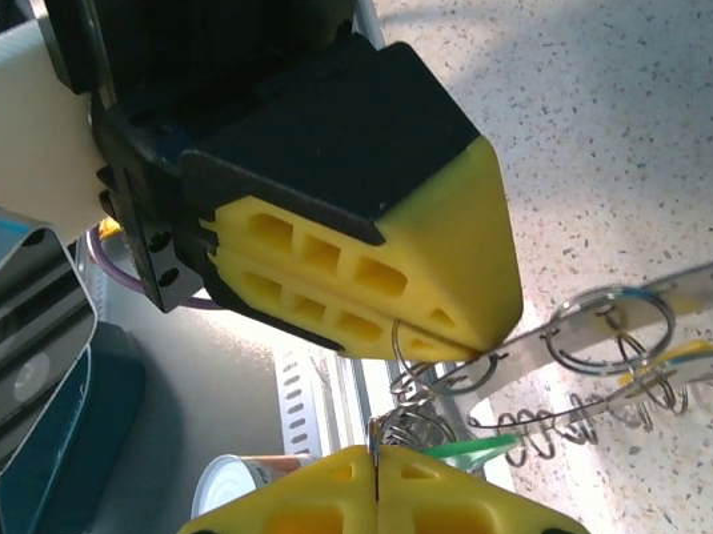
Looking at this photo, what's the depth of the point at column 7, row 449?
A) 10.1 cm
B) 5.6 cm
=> A) 10.1 cm
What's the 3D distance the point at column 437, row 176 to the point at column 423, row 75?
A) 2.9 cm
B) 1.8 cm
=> A) 2.9 cm
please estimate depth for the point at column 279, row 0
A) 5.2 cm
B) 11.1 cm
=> B) 11.1 cm
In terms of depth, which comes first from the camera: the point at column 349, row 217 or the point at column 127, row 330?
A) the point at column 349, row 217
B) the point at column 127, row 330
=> A) the point at column 349, row 217
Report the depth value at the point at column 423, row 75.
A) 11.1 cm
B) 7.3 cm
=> A) 11.1 cm
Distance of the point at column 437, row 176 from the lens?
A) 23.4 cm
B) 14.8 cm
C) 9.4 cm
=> C) 9.4 cm
